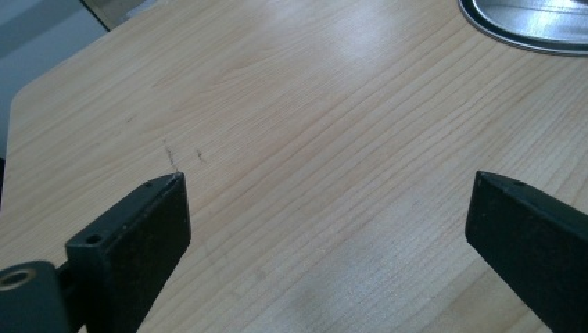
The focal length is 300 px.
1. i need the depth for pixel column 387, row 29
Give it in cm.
22.7 cm, roughly.
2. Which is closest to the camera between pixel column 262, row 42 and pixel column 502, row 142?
Should be pixel column 502, row 142.
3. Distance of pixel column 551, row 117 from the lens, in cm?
15.4 cm or so.
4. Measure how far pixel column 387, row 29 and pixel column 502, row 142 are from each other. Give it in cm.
My estimate is 12.2 cm.
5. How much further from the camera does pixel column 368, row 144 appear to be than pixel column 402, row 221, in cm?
Around 2.9 cm, I think.
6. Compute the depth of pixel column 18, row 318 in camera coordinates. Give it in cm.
Somewhere near 4.7 cm.
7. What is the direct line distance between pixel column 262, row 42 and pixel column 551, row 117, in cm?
It's about 21.6 cm.
